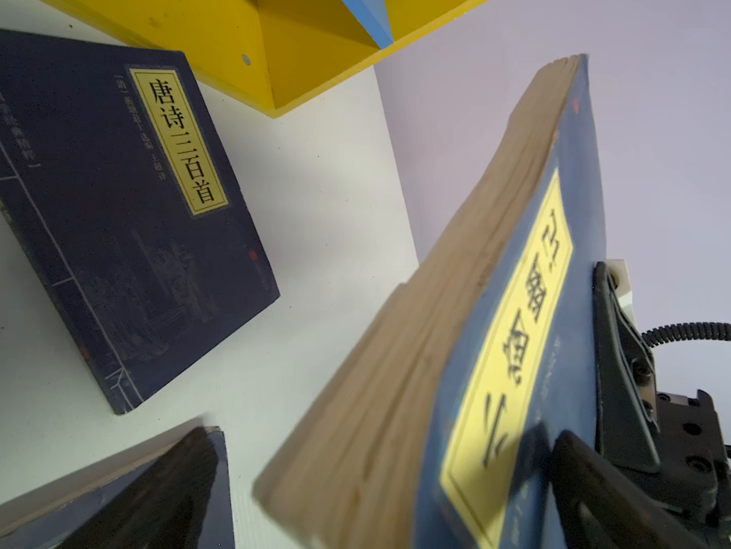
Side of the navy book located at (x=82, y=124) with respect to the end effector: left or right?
left
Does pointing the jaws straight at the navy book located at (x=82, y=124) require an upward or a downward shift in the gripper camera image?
up
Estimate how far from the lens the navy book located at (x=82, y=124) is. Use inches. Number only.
7.7
